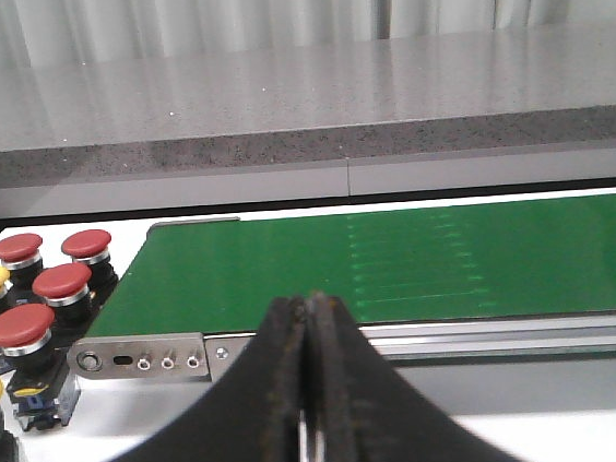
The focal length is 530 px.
The spot at pixel (x=251, y=11) or the red buttons at (x=62, y=282): which one is farther away from the camera? For the spot at pixel (x=251, y=11) versus the red buttons at (x=62, y=282), the deeper object is the spot at pixel (x=251, y=11).
Camera-to-spot at pixel (x=37, y=286) range? The distance from the camera to the spot at pixel (x=37, y=286) is 0.374 m.
How far is the spot at pixel (x=478, y=21) from me, looking through this camera? The spot at pixel (x=478, y=21) has a depth from the camera of 1.104 m.
Between the spot at pixel (x=238, y=421) and the spot at pixel (x=223, y=51), which is at greater depth? Out of the spot at pixel (x=238, y=421) and the spot at pixel (x=223, y=51), the one further from the camera is the spot at pixel (x=223, y=51).
Which sits further from the lens, the spot at pixel (x=15, y=151) or the spot at pixel (x=402, y=399)? For the spot at pixel (x=402, y=399) versus the spot at pixel (x=15, y=151), the deeper object is the spot at pixel (x=15, y=151).
How much distance lies between the red buttons at (x=62, y=282) and the spot at pixel (x=15, y=151), point to point? The red buttons at (x=62, y=282) and the spot at pixel (x=15, y=151) are 0.305 m apart.
